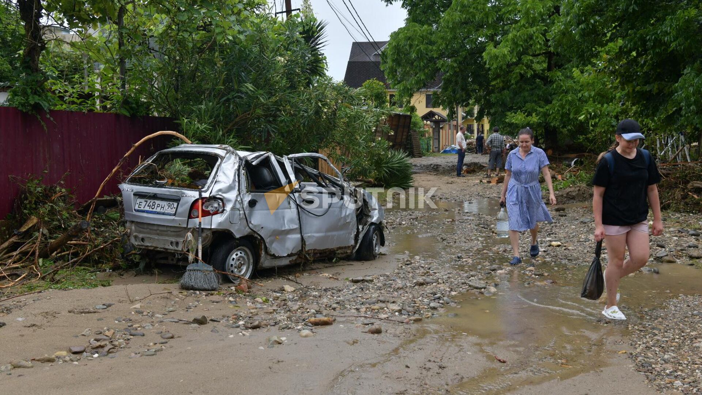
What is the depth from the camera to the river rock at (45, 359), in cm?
462.5
